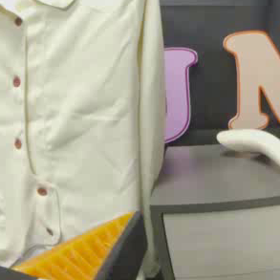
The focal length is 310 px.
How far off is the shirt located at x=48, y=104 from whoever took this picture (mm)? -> 396 millimetres
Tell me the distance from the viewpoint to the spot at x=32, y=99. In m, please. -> 0.397 metres
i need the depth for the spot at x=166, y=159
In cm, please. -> 62.7 centimetres
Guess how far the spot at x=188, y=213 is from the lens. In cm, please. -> 39.3 centimetres
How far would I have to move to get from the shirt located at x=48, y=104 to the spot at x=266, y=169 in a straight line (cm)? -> 36.0 centimetres
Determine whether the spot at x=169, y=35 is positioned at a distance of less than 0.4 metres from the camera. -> nope
